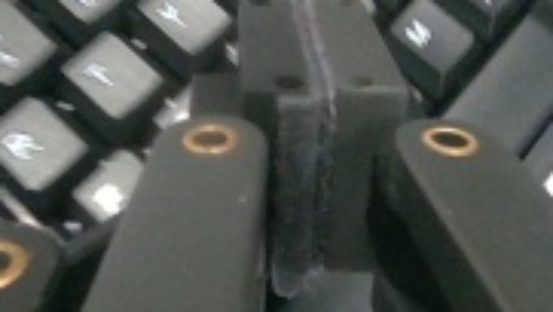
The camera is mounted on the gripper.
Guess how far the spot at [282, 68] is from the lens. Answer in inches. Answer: About 3.5 in from the camera.
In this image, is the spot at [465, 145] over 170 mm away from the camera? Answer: No.
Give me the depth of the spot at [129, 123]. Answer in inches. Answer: 4.7 in from the camera.
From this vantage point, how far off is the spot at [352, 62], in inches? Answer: The spot at [352, 62] sits about 3.5 in away.
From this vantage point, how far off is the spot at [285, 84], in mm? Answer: I'd estimate 87 mm.
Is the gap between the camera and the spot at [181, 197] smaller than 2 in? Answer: No.
